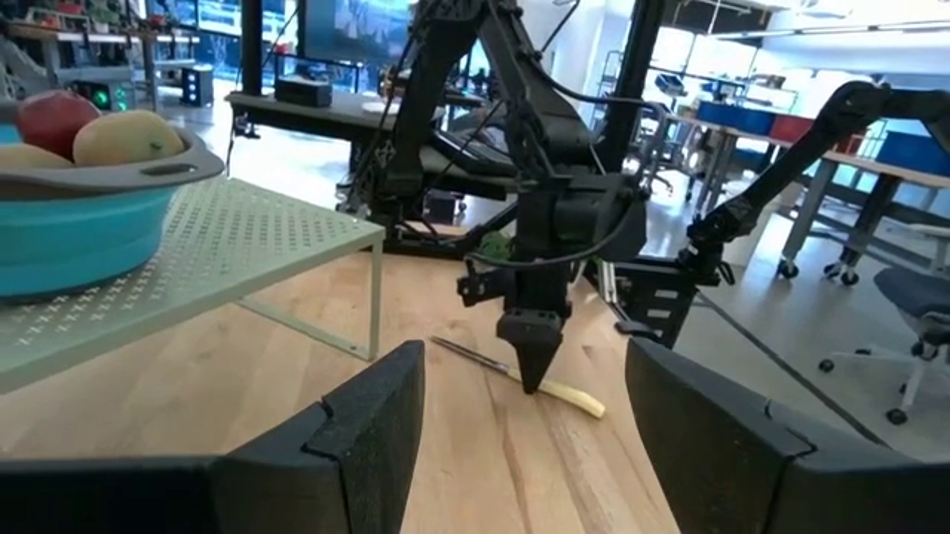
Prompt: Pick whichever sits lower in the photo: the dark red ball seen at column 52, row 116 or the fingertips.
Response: The fingertips.

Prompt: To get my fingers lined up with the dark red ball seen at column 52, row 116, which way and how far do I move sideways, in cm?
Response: Left: 28.5 cm.

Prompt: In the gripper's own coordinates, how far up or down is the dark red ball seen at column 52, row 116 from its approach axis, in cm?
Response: Up: 4.5 cm.

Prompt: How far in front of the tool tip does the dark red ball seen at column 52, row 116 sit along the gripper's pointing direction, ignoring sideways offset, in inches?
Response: ~8.8 in.

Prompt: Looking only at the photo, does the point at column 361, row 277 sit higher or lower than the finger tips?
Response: Higher.

